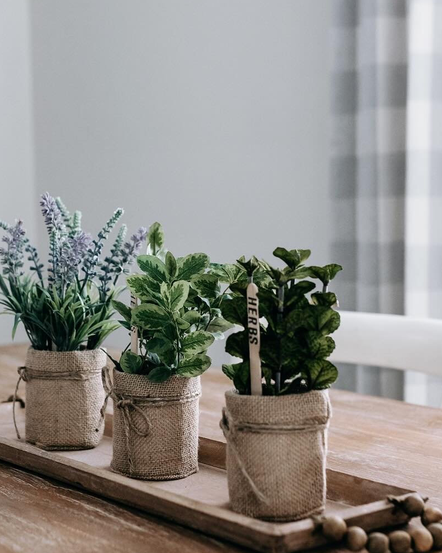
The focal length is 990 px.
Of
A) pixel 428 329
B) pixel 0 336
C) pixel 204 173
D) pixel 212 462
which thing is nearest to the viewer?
pixel 212 462

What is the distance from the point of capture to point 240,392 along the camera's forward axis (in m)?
0.76

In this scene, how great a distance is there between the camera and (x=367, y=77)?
218cm

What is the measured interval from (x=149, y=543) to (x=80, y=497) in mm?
141

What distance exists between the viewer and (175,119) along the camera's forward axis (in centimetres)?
281

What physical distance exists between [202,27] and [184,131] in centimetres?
29

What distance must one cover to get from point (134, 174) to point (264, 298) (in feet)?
7.30

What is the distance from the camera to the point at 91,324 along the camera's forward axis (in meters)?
0.96

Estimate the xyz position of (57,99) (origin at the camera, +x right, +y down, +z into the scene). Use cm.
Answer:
(-53, -58, 319)

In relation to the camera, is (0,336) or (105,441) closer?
(105,441)

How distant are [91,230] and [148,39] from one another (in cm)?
63

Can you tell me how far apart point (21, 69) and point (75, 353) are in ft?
8.15

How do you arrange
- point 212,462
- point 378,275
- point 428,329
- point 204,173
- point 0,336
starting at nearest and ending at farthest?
point 212,462, point 428,329, point 378,275, point 204,173, point 0,336

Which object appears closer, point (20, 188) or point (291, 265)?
point (291, 265)

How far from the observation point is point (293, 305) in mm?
759

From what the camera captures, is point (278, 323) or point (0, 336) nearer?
point (278, 323)

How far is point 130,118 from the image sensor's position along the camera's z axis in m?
2.95

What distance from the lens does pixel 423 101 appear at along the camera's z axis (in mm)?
2074

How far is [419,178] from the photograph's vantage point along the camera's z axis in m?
2.08

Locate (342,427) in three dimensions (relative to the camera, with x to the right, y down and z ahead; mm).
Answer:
(137, 171, 1130)

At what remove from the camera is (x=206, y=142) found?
8.91 ft

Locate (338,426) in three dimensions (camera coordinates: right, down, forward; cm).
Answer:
(13, 17, 114)

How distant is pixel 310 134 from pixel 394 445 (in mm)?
1513
